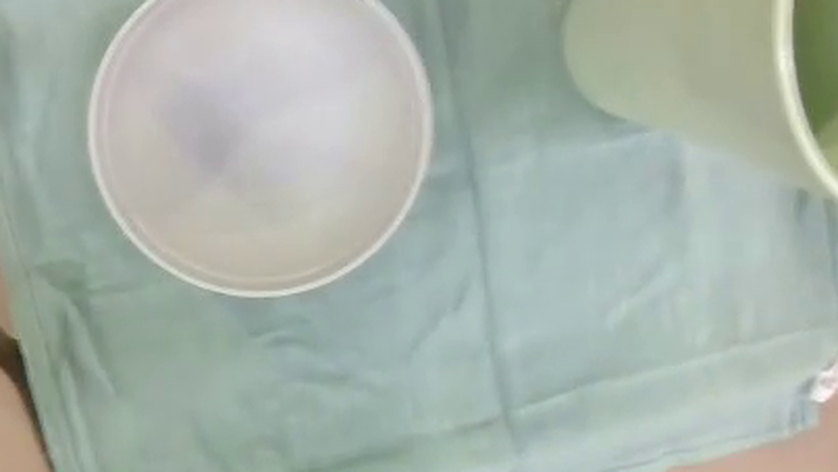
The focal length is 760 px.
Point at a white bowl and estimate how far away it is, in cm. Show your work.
Pixel: (263, 127)
Endpoints: (88, 127), (431, 127)
Apparent size = 431 - 88 = 343 px
Actual size ~ 11.9 cm
Depth = focal length * actual size / apparent size = 760 * 11.9 / 343 = 26.4 cm
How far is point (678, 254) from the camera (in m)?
0.32
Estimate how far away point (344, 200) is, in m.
0.30
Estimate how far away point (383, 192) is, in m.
0.28
